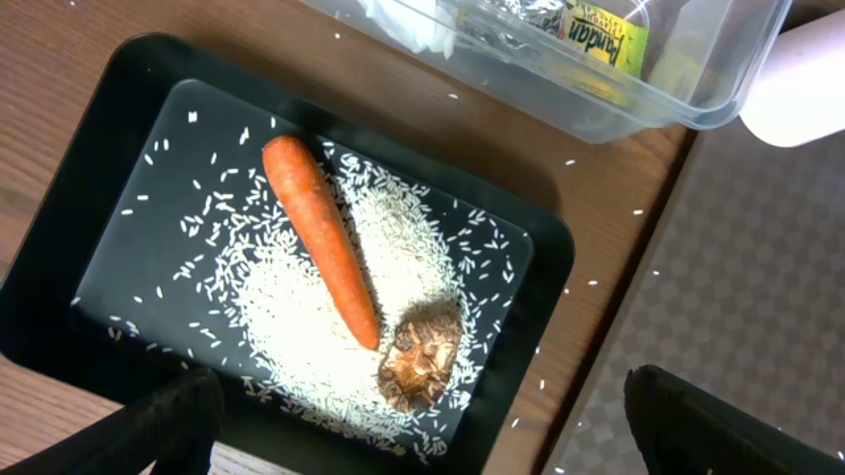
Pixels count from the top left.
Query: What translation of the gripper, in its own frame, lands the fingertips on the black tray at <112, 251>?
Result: left 18.7 cm, then down 4.7 cm, then forward 15.5 cm
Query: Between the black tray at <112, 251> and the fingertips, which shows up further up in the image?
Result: the black tray at <112, 251>
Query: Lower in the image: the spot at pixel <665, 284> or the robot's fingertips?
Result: the robot's fingertips
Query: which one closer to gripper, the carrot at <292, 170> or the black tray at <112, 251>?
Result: the carrot
